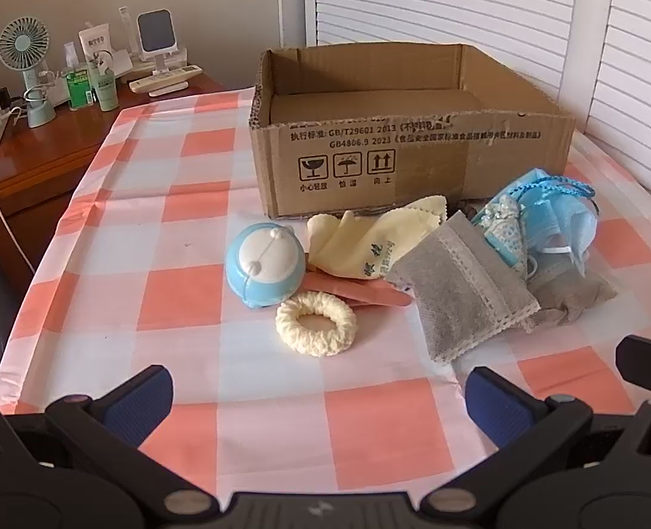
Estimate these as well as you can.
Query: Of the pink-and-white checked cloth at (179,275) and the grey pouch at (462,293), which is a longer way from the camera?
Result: the pink-and-white checked cloth
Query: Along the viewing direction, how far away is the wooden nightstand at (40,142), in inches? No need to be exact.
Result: ~25 inches
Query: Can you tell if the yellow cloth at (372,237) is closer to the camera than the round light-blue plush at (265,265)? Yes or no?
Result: no
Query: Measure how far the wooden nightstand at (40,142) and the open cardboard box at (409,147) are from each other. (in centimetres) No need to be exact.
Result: ~64 centimetres
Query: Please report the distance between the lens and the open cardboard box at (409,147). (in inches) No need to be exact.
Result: ~12 inches
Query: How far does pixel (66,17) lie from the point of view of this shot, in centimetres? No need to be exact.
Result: ~76 centimetres
